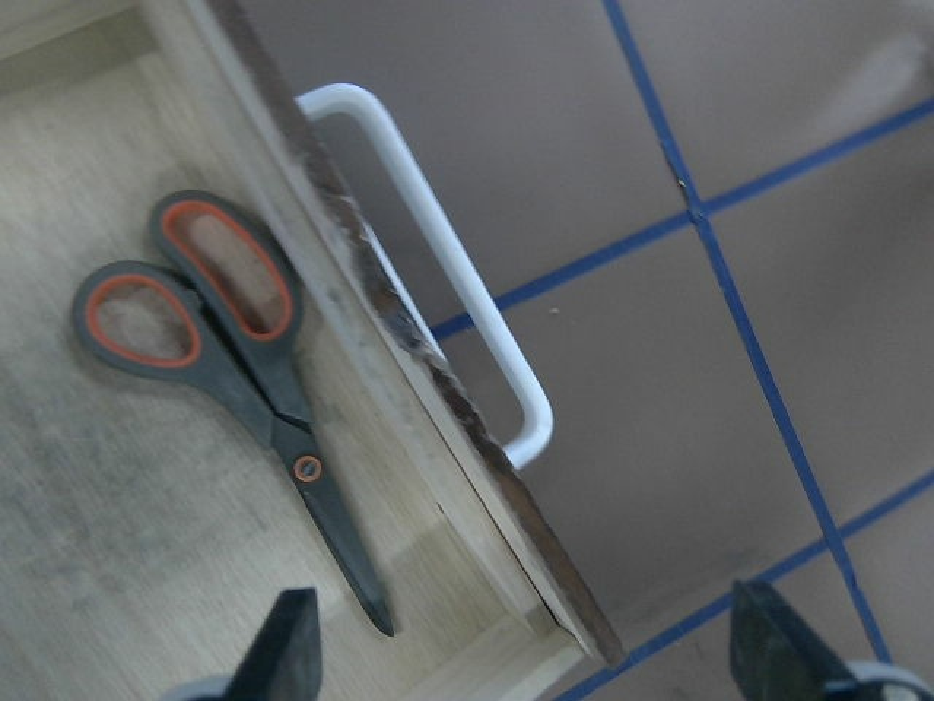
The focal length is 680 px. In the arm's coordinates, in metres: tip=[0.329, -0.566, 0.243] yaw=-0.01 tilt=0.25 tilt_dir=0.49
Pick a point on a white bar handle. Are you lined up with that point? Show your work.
White bar handle: pixel (342, 98)
Where the gripper would land: (433, 492)
Offset right in the picture: about -0.038 m
Offset up in the picture: about 0.155 m
Picture right, in the arm's axes = (cos(yaw), sin(yaw)) = (cos(-0.01), sin(-0.01)) = (1.000, -0.010)
Picture up, in the arm's axes = (-sin(yaw), cos(yaw)) = (0.010, 1.000)
Move = offset right * picture right + offset up * picture up = -0.038 * (1.000, -0.010) + 0.155 * (0.010, 1.000) = (-0.036, 0.155) m
Goal = tip + move = (0.329, -0.566) + (-0.036, 0.155) = (0.293, -0.411) m
Distance to move = sqrt((-0.036)^2 + 0.155^2) = 0.159 m
Lined up (within 0.02 m)? 0.159 >= 0.02, so no
